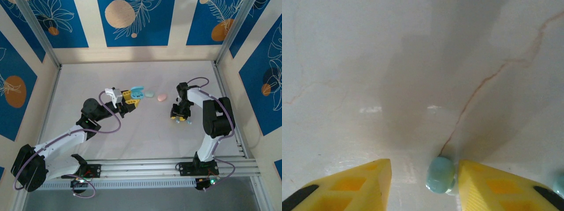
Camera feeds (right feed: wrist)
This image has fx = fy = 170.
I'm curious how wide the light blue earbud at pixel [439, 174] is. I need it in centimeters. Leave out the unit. 1.4
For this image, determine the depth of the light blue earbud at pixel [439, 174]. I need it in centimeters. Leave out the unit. 8.8
